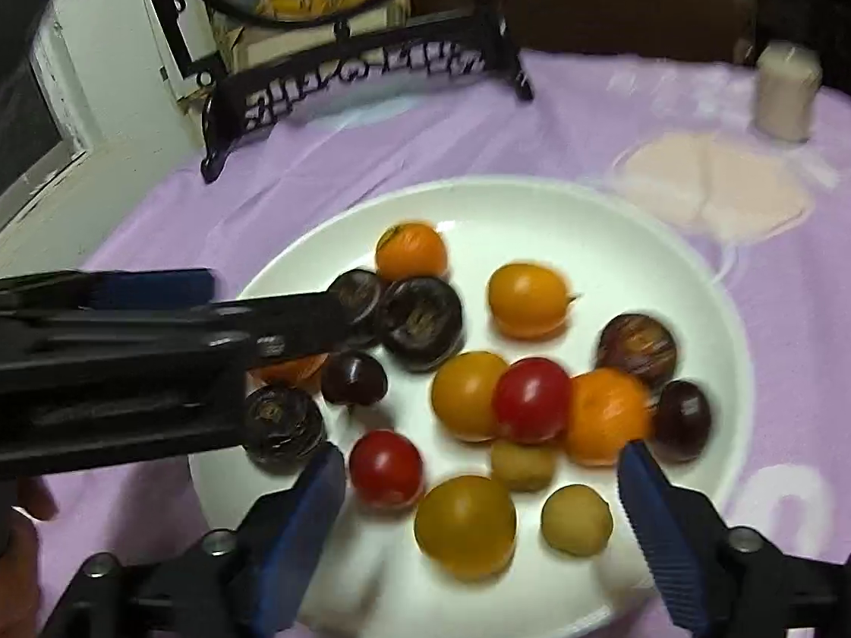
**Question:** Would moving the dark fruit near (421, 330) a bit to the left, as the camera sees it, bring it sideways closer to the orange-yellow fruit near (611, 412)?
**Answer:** no

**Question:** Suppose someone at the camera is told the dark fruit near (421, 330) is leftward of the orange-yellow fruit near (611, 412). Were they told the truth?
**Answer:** yes

